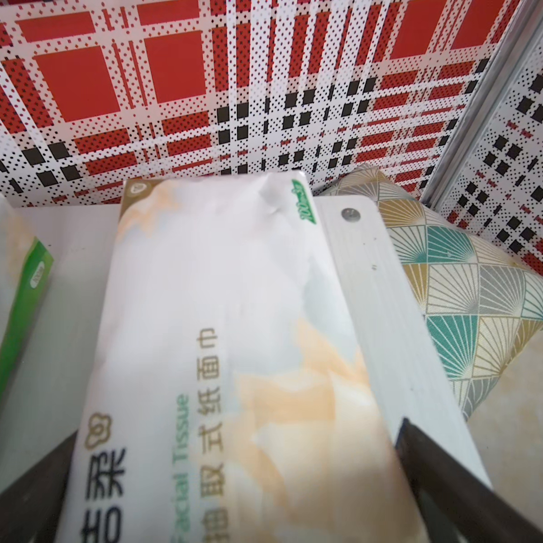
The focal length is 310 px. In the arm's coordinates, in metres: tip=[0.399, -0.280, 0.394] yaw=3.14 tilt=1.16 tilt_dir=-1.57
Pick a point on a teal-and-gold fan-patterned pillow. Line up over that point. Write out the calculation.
Teal-and-gold fan-patterned pillow: pixel (486, 300)
Going straight down, the gripper lands at: (244, 440)
Gap right in the image ≈ 0.307 m
Gap up in the image ≈ 0.194 m
Image right, in the arm's axes = (cos(yaw), sin(yaw)) = (cos(3.14), sin(3.14)) = (-1.000, 0.002)
Image up, in the arm's axes = (-sin(yaw), cos(yaw)) = (-0.002, -1.000)
Move = gap right × image right + gap up × image up = 0.307 × (-1.000, 0.002) + 0.194 × (-0.002, -1.000) = (-0.307, -0.193) m
Target = tip + move = (0.399, -0.280) + (-0.307, -0.193) = (0.092, -0.473) m
Length of the move = √((-0.307)² + (-0.193)²) = 0.363 m
Already lined up (within 0.02 m)? 0.363 ≥ 0.02, so no
